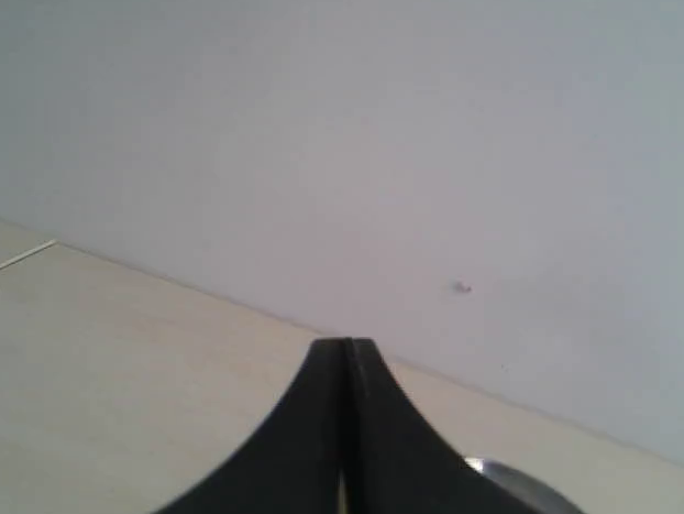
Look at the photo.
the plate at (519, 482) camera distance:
54.1 cm
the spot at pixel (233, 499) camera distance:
6.3 cm
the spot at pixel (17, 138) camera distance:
65.6 cm
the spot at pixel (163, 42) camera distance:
59.3 cm
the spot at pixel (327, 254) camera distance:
67.3 cm
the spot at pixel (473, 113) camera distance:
59.2 cm
